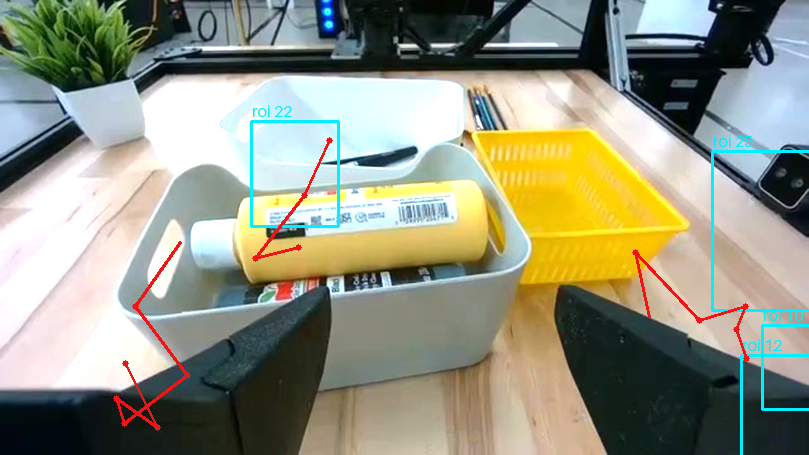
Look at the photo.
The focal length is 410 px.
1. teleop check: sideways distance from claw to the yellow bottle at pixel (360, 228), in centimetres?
3.6 centimeters to the left
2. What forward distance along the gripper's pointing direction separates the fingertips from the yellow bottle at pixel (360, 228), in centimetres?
11.3 centimeters
